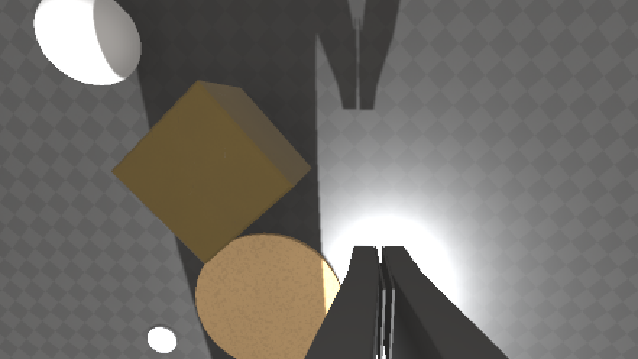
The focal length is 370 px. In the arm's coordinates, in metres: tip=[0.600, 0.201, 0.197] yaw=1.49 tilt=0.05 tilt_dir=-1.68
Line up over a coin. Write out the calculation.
Coin: at (162, 339)
Spot straight below the gripper: (372, 201)
Error right in the picture ≈ -0.140 m
Error up in the picture ≈ -0.101 m
Picture right, in the arm's axes = (cos(yaw), sin(yaw)) = (cos(1.49), sin(1.49)) = (0.081, 0.997)
Picture up, in the arm's axes = (-sin(yaw), cos(yaw)) = (-0.997, 0.081)
Move = error right * picture right + error up * picture up = -0.140 * (0.081, 0.997) + (-0.101) * (-0.997, 0.081) = (0.089, -0.148) m
New position = tip + move = (0.600, 0.201) + (0.089, -0.148) = (0.689, 0.053) m
Length of the move = sqrt(0.089^2 + (-0.148)^2) = 0.173 m
Lined up before moving (within 0.02 m)? 0.173 >= 0.02, so no
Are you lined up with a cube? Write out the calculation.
Cube: at (211, 167)
Spot straight below the gripper: (372, 201)
Error right in the picture ≈ -0.071 m
Error up in the picture ≈ 0.026 m
Picture right, in the arm's axes = (cos(yaw), sin(yaw)) = (cos(1.49), sin(1.49)) = (0.081, 0.997)
Picture up, in the arm's axes = (-sin(yaw), cos(yaw)) = (-0.997, 0.081)
Move = error right * picture right + error up * picture up = -0.071 * (0.081, 0.997) + 0.026 * (-0.997, 0.081) = (-0.032, -0.069) m
New position = tip + move = (0.600, 0.201) + (-0.032, -0.069) = (0.568, 0.132) m
Length of the move = sqrt((-0.032)^2 + (-0.069)^2) = 0.076 m
Lined up (within 0.02 m)? 0.076 >= 0.02, so no
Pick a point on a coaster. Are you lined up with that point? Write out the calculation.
Coaster: at (265, 298)
Spot straight below the gripper: (372, 201)
Error right in the picture ≈ -0.067 m
Error up in the picture ≈ -0.066 m
Picture right, in the arm's axes = (cos(yaw), sin(yaw)) = (cos(1.49), sin(1.49)) = (0.081, 0.997)
Picture up, in the arm's axes = (-sin(yaw), cos(yaw)) = (-0.997, 0.081)
Move = error right * picture right + error up * picture up = -0.067 * (0.081, 0.997) + (-0.066) * (-0.997, 0.081) = (0.060, -0.072) m
New position = tip + move = (0.600, 0.201) + (0.060, -0.072) = (0.660, 0.129) m
Length of the move = sqrt(0.060^2 + (-0.072)^2) = 0.094 m
Lined up (within 0.02 m)? 0.094 >= 0.02, so no
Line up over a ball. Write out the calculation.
Ball: at (87, 35)
Spot straight below the gripper: (372, 201)
Error right in the picture ≈ -0.129 m
Error up in the picture ≈ 0.082 m
Picture right, in the arm's axes = (cos(yaw), sin(yaw)) = (cos(1.49), sin(1.49)) = (0.081, 0.997)
Picture up, in the arm's axes = (-sin(yaw), cos(yaw)) = (-0.997, 0.081)
Move = error right * picture right + error up * picture up = -0.129 * (0.081, 0.997) + 0.082 * (-0.997, 0.081) = (-0.092, -0.122) m
New position = tip + move = (0.600, 0.201) + (-0.092, -0.122) = (0.508, 0.079) m
Length of the move = sqrt((-0.092)^2 + (-0.122)^2) = 0.153 m
Lined up before moving (within 0.02 m)? 0.153 >= 0.02, so no
